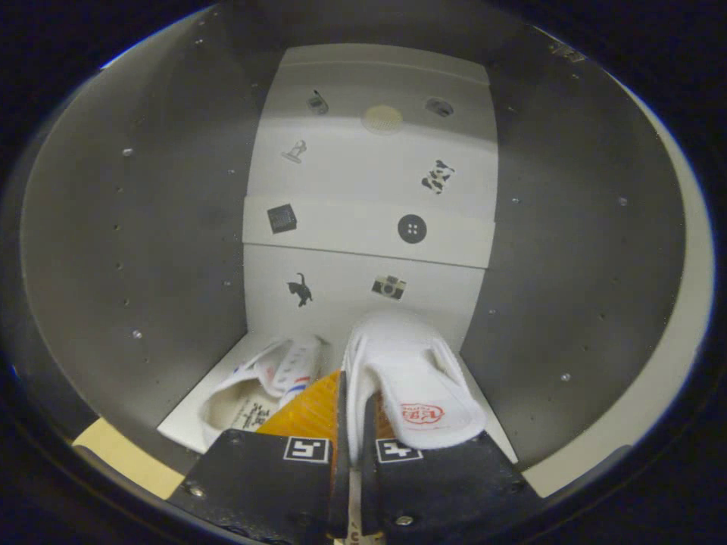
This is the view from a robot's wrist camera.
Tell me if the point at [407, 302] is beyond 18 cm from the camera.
yes
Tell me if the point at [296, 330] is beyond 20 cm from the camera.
yes
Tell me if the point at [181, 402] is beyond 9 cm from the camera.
yes
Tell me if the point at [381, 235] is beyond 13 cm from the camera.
yes
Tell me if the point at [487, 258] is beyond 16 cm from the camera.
yes
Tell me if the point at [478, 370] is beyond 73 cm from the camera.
no
